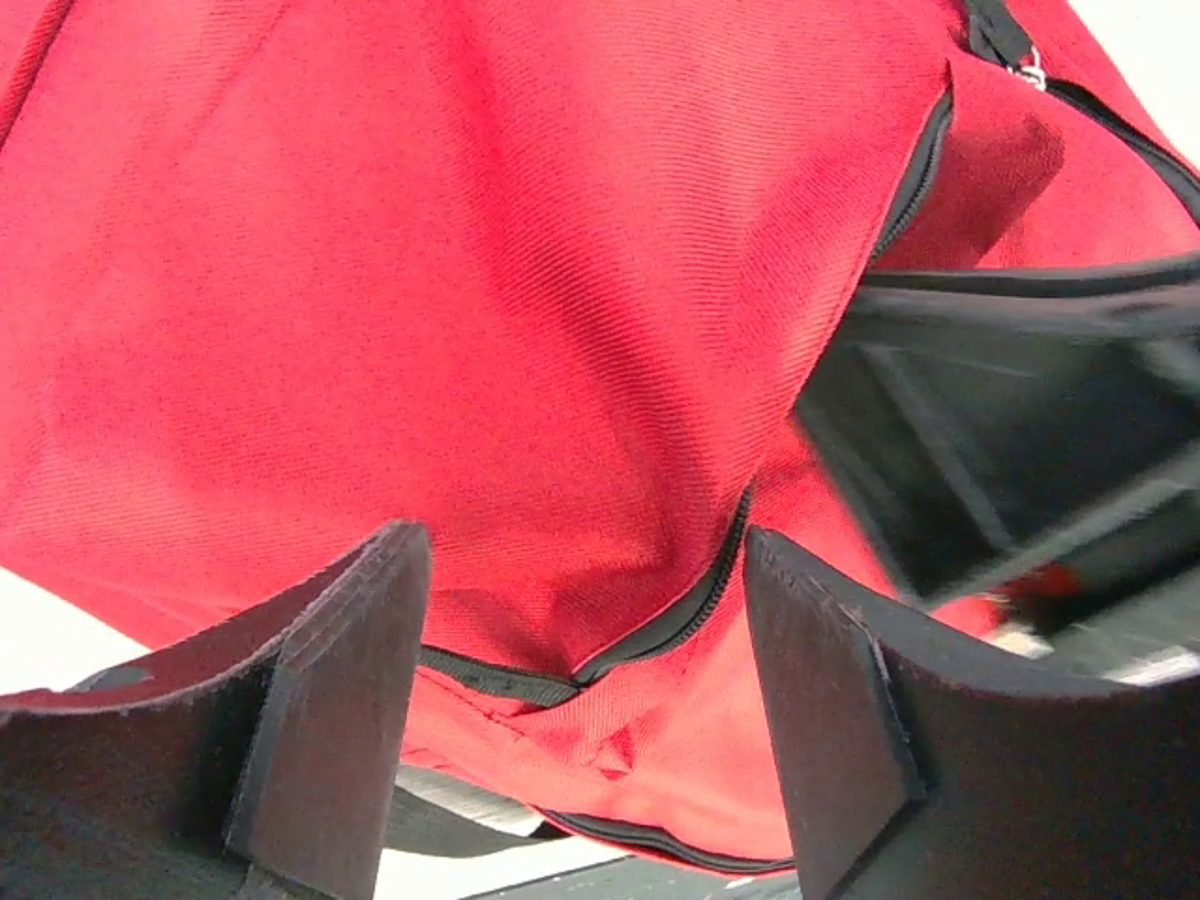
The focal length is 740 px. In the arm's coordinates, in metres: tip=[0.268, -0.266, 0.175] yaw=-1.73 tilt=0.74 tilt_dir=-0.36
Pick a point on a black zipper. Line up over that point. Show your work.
Black zipper: pixel (694, 610)
Spot straight below the gripper: (563, 508)
Offset right in the picture ≈ 0.029 m
Offset up in the picture ≈ -0.024 m
Picture right, in the arm's axes = (cos(yaw), sin(yaw)) = (cos(-1.73), sin(-1.73)) = (-0.159, -0.987)
Picture up, in the arm's axes = (-sin(yaw), cos(yaw)) = (0.987, -0.159)
Move = offset right × picture right + offset up × picture up = 0.029 × (-0.159, -0.987) + (-0.024) × (0.987, -0.159) = (-0.028, -0.025) m
Goal = tip + move = (0.268, -0.266) + (-0.028, -0.025) = (0.240, -0.291) m
Length of the move = √((-0.028)² + (-0.025)²) = 0.038 m
Already lined up (within 0.02 m)? 0.038 ≥ 0.02, so no
